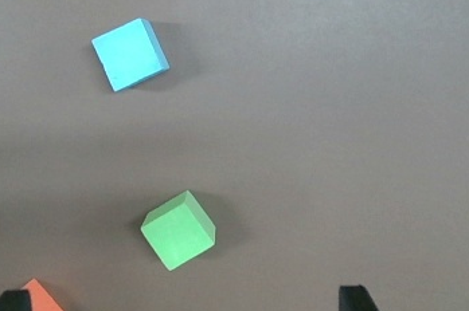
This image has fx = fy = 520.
To be in the horizontal centre of the wrist-camera image, the light blue cube at pixel (128, 54) would need to be nudged to the right.
Keeping the gripper fixed, to line up with it the green cube at pixel (180, 229) would have to be pushed in this view to the right.
Sliding the green cube at pixel (180, 229) over to the light blue cube at pixel (128, 54) would move it in the image in this vertical direction: up.
